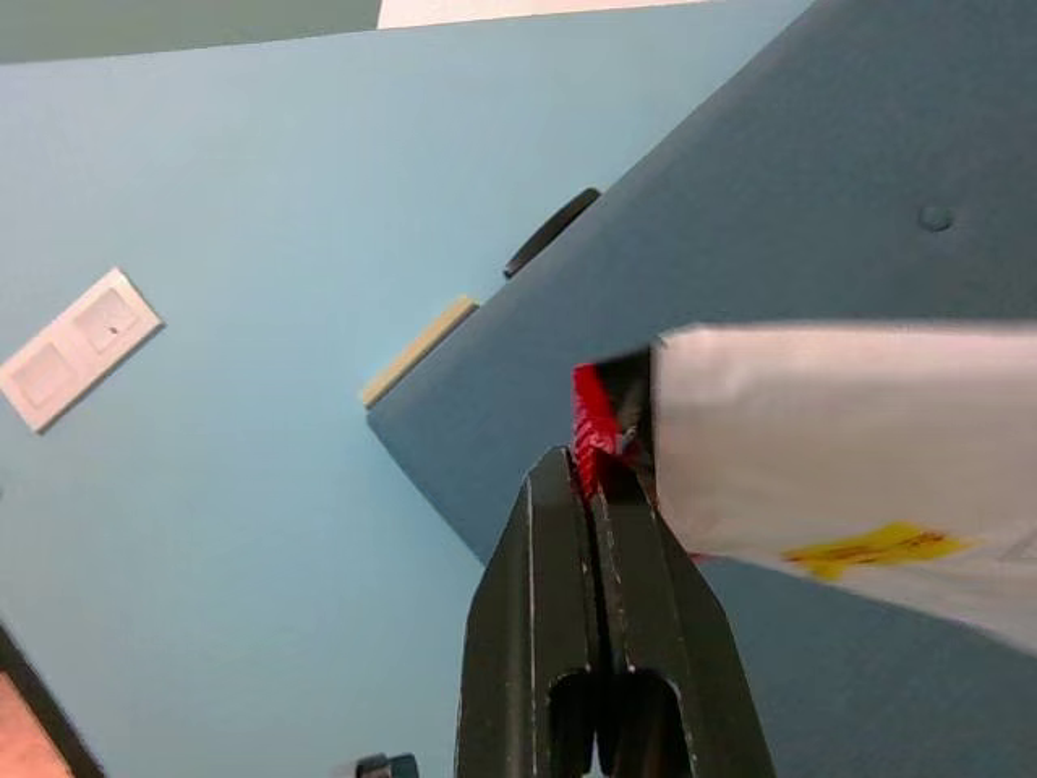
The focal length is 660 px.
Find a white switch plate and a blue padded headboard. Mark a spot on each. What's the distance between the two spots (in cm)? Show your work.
White switch plate: at (81, 339), depth: about 68.7 cm
Blue padded headboard: at (843, 195), depth: about 56.0 cm
Gap in the image plane: about 74.7 cm
Depth gap = 68.7 - 56.0 = 12.7 cm
Straight-line distance = sqrt(gap in the image plane^2 + depth gap^2) = sqrt(74.7^2 + 12.7^2) = 75.8 cm
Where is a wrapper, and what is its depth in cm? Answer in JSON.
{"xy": [843, 462], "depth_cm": 9.9}
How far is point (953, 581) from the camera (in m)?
0.121
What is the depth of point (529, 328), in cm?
56.1
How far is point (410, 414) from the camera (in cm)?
55.3
